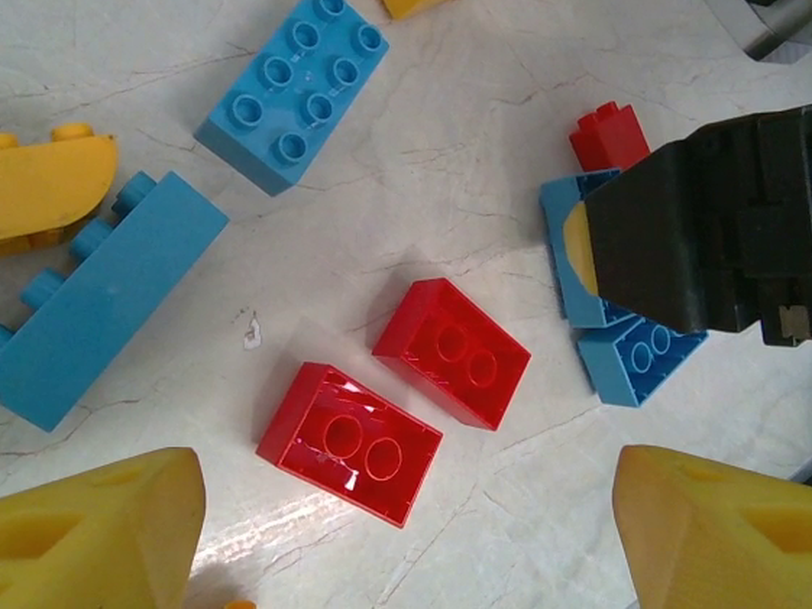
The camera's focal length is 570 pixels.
Question: If you push the long yellow lego at (16, 200) sideways from its right side, as seen from the camera, does it move toward the gripper or away from the gripper?
Answer: away from the gripper

Question: Which of the gripper's sides, right or left, faces the long yellow lego at (16, 200) from the wrist camera's view?
Answer: left

Question: If you moved straight from the lens to each object at the same pace, which trip, to the red lego at (437, 342) or the long yellow lego at (16, 200), would be slower?
Answer: the red lego

Question: From which side of the photo should a sideways-moving cover start so that the long blue brick at (42, 366) stays visible longer than the red lego at (437, 342), right or left?
Answer: right

Question: Which direction, left or right from the camera's perspective, does the red lego at (437, 342) travel if someone pushes it directly away from the long blue brick at (42, 366)?
Answer: right

Question: Suppose you list the objects from nearest to farthest relative to the camera. Is the red lego at (437, 342) listed later than the long blue brick at (42, 366)?
Answer: yes

